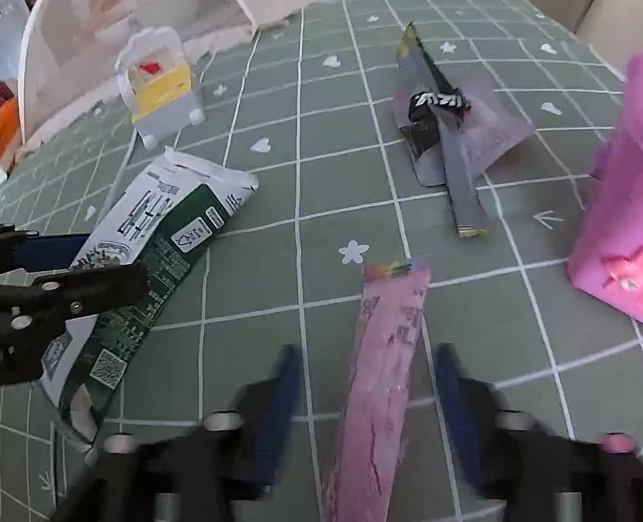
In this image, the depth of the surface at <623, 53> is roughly 440mm.
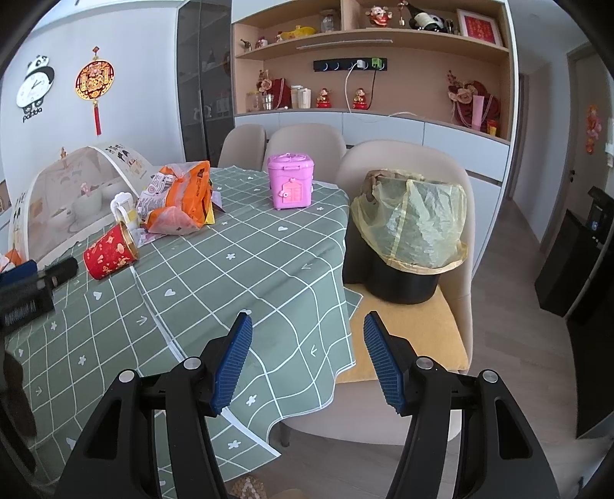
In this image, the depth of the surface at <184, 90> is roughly 1515mm.
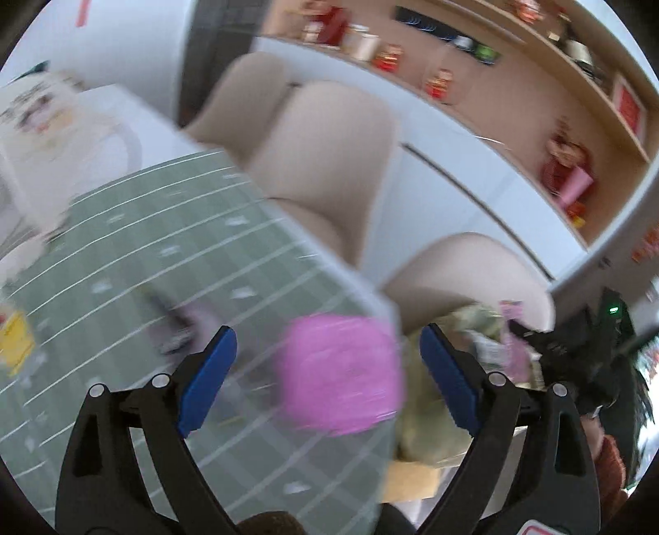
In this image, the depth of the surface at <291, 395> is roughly 141mm.
